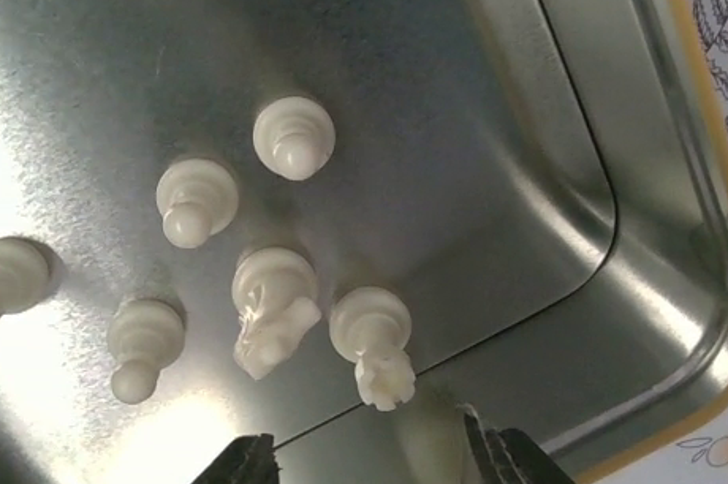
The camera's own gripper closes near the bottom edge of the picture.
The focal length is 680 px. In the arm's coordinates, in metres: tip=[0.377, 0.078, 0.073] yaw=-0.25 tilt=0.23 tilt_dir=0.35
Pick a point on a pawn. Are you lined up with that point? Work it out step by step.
Pawn: pixel (7, 271)
Spot straight below the gripper: (339, 310)
Gap right in the picture: about -0.066 m
Gap up in the picture: about 0.014 m
Picture right, in the arm's axes = (cos(yaw), sin(yaw)) = (cos(-0.25), sin(-0.25)) = (0.969, -0.247)
Picture up, in the arm's axes = (-sin(yaw), cos(yaw)) = (0.247, 0.969)
Move = gap right * picture right + gap up * picture up = -0.066 * (0.969, -0.247) + 0.014 * (0.247, 0.969) = (-0.060, 0.030) m
Target = tip + move = (0.377, 0.078) + (-0.060, 0.030) = (0.317, 0.108) m
Length of the move = sqrt((-0.060)^2 + 0.030^2) = 0.067 m
Lined up (within 0.02 m)? 0.067 >= 0.02, so no
